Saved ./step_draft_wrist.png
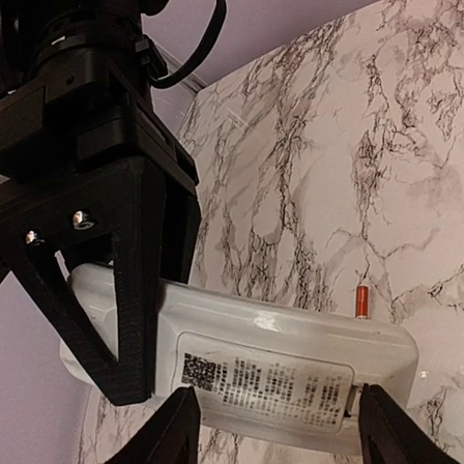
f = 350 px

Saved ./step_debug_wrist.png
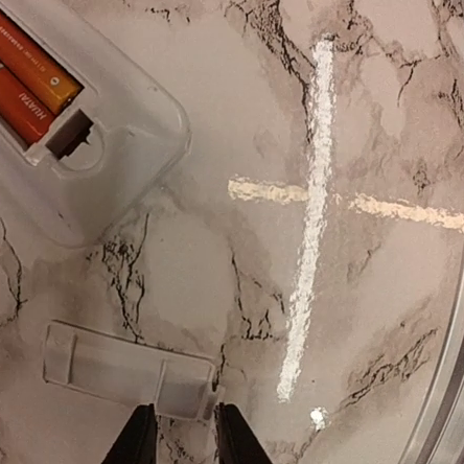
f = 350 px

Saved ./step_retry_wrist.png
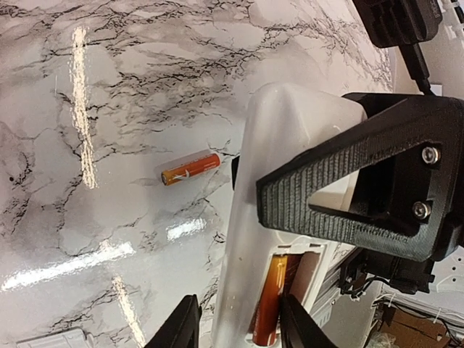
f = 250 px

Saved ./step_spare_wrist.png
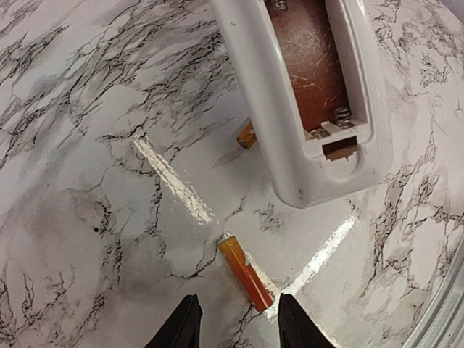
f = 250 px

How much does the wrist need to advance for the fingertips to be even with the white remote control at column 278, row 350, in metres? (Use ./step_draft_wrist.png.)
0.013
